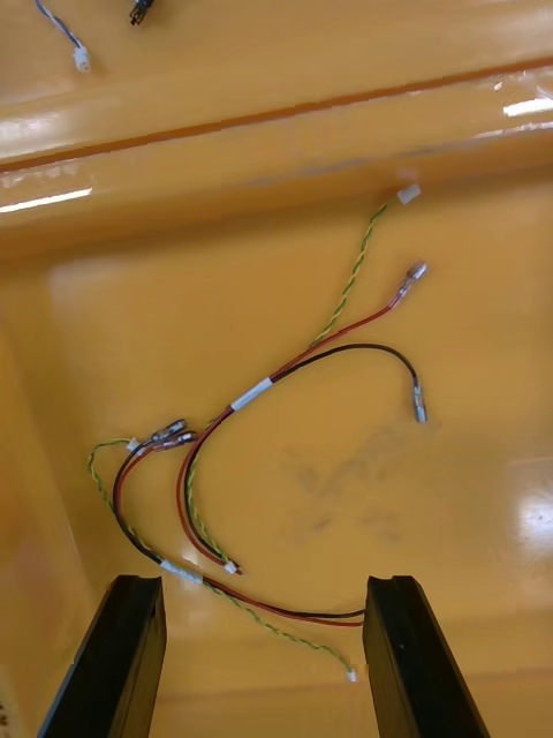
Pixel <346, 362> from pixel <228, 315>, distance? Use inches. Number only. 2.3
What depth does the camera see pixel <160, 420> at? Use inches. Number only. 8.8
Which is nearer to the camera, would you say: pixel <51, 202> or pixel <346, 362>? pixel <51, 202>
Okay, how far behind pixel <130, 44> does pixel <267, 495> sit? Use inches. Number only. 2.1
the camera and pixel <158, 322> less than 5.5 inches apart? no
From the camera, how far is pixel <228, 315>? Use inches. Number only. 8.2
